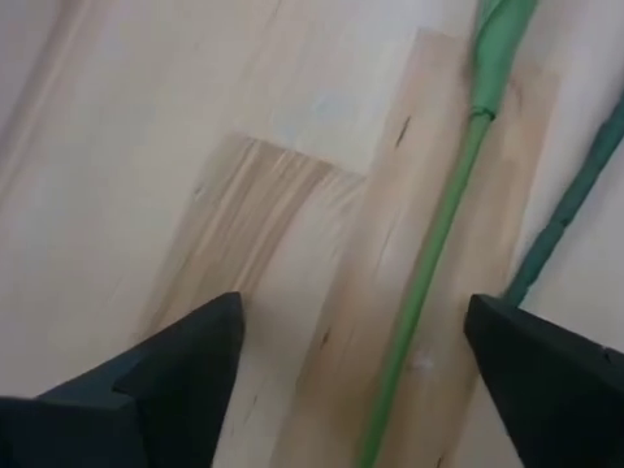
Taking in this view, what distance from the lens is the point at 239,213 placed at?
0.105m

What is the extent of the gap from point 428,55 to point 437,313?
0.069 m

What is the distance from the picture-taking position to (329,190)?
0.106 metres

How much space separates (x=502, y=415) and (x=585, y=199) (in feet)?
0.193

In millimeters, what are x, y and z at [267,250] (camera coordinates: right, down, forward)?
(-11, 4, 103)

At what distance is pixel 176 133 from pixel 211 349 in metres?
0.058

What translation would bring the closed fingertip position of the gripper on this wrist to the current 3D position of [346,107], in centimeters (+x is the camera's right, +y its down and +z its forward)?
(-0.3, -5.3, 0.2)

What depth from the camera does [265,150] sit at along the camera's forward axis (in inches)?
4.26

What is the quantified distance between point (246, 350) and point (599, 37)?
5.05 inches

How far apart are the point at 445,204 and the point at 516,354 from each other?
0.039 meters

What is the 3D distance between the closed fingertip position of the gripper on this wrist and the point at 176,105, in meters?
0.072

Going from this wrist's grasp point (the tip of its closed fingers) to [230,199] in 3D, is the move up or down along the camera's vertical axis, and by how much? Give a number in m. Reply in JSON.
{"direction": "up", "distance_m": 0.029}

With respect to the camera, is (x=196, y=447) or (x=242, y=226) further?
(x=242, y=226)

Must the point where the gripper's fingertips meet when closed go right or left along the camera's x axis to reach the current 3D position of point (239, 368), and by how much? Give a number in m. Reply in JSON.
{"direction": "left", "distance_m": 0.029}

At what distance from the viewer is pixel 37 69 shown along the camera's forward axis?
112mm

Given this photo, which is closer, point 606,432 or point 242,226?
point 606,432

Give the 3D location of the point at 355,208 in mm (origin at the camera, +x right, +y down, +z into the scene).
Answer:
(11, -6, 105)

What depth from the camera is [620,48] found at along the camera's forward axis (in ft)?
0.379

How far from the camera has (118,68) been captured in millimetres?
112

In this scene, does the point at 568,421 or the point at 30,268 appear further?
the point at 30,268

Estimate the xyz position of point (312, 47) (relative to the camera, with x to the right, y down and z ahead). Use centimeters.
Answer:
(0.0, -5.0, 11.4)

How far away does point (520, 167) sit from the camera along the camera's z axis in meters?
0.108

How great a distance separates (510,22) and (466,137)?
33mm

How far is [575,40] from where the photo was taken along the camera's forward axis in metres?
0.116

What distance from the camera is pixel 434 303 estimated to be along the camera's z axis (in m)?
0.101
